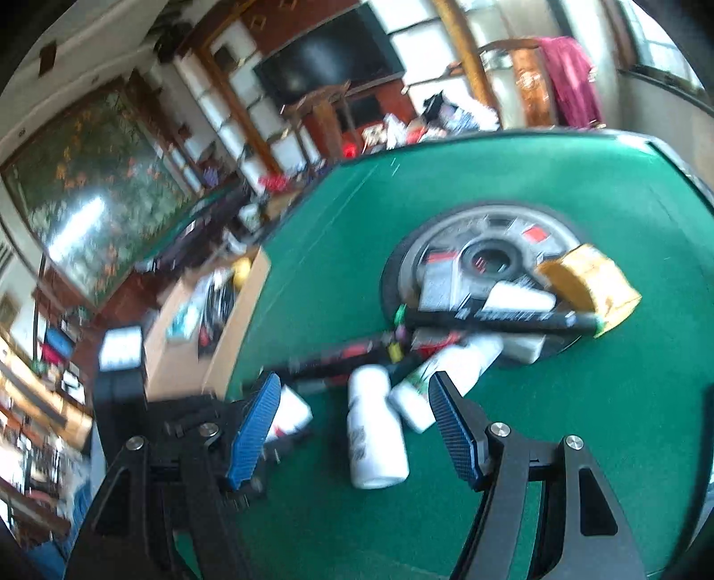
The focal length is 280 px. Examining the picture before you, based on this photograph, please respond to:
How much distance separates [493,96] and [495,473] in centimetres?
133.4

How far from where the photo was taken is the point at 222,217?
163.9cm

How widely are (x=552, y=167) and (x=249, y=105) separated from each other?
294.1 cm

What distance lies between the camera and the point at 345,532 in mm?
136

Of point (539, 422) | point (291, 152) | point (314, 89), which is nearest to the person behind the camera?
point (539, 422)

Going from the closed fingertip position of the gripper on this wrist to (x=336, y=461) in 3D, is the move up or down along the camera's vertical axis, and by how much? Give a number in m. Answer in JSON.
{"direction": "down", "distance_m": 0.081}

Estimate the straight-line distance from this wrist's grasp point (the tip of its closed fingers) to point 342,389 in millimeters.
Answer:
100

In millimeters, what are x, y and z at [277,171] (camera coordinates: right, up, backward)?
(-833, 1426, -2695)

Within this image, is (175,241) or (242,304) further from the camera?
(175,241)

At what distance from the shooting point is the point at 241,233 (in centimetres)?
289.5

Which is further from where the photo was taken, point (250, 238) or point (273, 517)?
point (250, 238)

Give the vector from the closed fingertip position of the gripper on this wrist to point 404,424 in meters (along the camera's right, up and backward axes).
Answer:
(0.034, -0.049, -0.048)

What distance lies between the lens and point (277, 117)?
7.262ft

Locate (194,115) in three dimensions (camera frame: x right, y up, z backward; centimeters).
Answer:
(-194.0, 227.4, -235.9)

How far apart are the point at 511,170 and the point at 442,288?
0.951 ft

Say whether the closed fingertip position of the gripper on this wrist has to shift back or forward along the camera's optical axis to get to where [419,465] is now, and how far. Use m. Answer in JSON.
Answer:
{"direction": "forward", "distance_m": 0.024}

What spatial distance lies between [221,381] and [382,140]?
231.9 centimetres

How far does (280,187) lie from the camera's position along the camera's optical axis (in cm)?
251.4

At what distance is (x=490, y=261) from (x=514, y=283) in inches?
1.52

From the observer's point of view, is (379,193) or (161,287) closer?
(379,193)

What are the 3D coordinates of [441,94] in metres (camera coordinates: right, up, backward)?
(0.546, 1.303, -1.299)

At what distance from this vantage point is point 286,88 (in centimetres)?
181.7

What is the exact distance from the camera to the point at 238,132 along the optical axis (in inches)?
95.41

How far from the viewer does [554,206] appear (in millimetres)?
251

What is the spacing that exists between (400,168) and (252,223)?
2.81m

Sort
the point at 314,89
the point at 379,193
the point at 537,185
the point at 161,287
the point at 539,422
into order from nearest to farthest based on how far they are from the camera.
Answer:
the point at 539,422 < the point at 537,185 < the point at 379,193 < the point at 314,89 < the point at 161,287

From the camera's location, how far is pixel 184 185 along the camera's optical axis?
268.2cm
